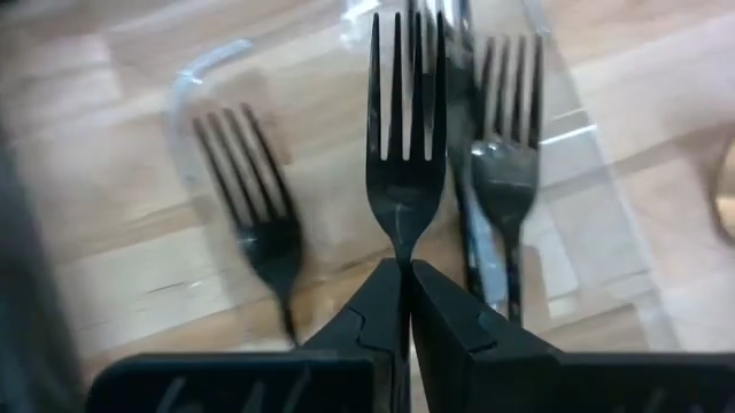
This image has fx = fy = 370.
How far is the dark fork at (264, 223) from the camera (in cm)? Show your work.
Physical span ≈ 2.4 cm
Endpoints: (235, 235), (296, 212)
Span in the image = √((296 - 235)² + (235 - 212)²) = 65 px
Depth = focal length × physical span / span in the image = 370 × 2.4 / 65 = 13.7 cm
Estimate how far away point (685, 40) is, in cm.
13.4
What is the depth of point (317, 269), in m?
0.137
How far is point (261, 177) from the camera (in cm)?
13.8
